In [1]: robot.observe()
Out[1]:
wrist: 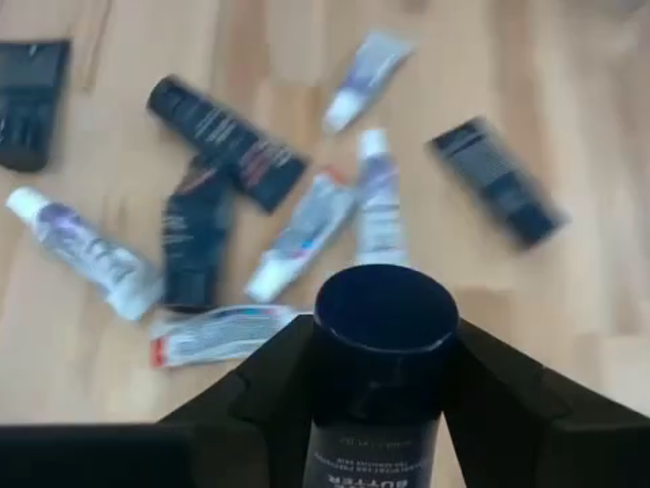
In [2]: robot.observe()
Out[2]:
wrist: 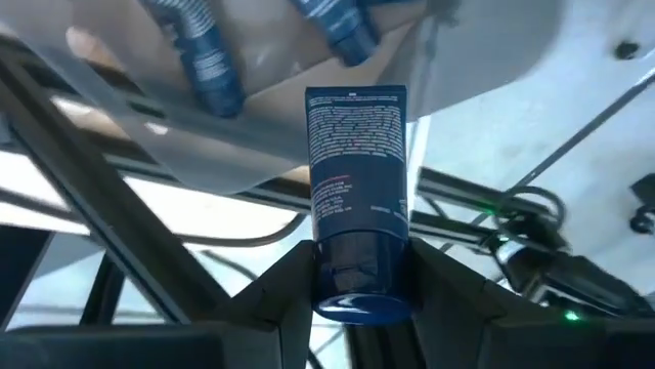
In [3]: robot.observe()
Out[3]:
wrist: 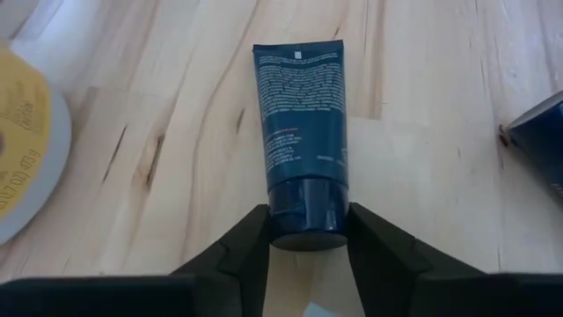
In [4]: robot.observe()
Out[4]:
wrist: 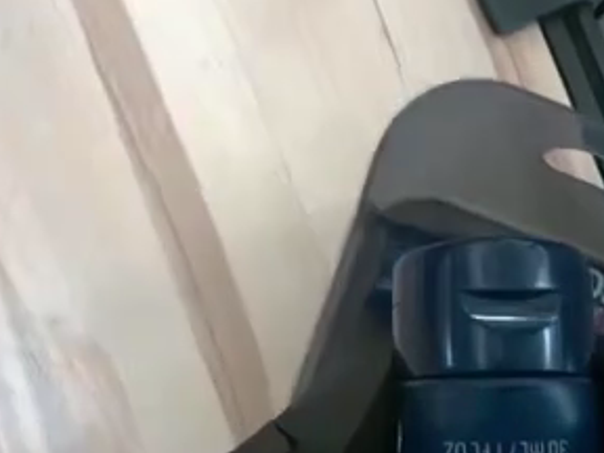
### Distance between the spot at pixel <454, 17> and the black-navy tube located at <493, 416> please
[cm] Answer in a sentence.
The distance separating the spot at pixel <454, 17> and the black-navy tube located at <493, 416> is roughly 18.6cm.

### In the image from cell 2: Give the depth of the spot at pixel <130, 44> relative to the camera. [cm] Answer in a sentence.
The spot at pixel <130, 44> appears at a camera distance of 20.0cm.

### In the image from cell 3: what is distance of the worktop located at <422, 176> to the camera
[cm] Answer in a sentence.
The worktop located at <422, 176> appears at a camera distance of 12.3cm.

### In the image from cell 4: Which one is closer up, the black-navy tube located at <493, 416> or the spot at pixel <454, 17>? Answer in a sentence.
Checking the black-navy tube located at <493, 416> against the spot at pixel <454, 17>, the one with less depth is the black-navy tube located at <493, 416>.

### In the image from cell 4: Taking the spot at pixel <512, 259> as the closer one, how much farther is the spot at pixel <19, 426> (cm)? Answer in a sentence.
Taking the spot at pixel <512, 259> as the reference, the spot at pixel <19, 426> is farther away by 12.5cm.

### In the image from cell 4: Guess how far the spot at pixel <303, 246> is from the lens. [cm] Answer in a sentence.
Measured from the camera, the spot at pixel <303, 246> is 22.3cm away.

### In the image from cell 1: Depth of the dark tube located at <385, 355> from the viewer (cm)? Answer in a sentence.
The dark tube located at <385, 355> is at a depth of 7.8cm.

